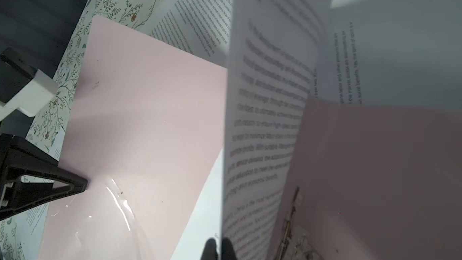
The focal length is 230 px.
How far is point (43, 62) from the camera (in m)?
0.609
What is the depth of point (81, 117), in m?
0.238
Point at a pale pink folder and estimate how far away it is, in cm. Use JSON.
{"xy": [143, 138], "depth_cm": 23.9}
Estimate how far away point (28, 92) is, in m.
0.185
